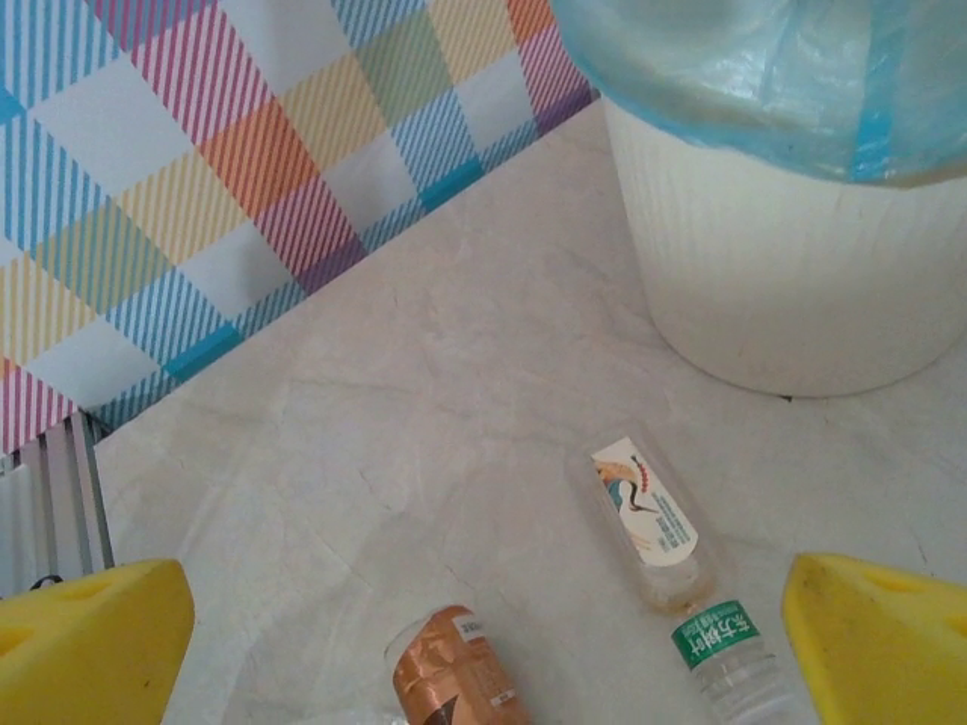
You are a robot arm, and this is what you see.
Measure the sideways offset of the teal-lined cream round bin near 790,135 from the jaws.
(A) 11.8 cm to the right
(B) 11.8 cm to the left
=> A
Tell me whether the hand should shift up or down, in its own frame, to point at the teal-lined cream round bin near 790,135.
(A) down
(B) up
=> B
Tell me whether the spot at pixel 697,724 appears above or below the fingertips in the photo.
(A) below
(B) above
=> A
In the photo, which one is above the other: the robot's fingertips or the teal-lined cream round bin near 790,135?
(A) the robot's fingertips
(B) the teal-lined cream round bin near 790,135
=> B
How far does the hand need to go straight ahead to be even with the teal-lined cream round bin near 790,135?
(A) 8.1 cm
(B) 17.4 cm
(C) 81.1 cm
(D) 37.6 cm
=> B
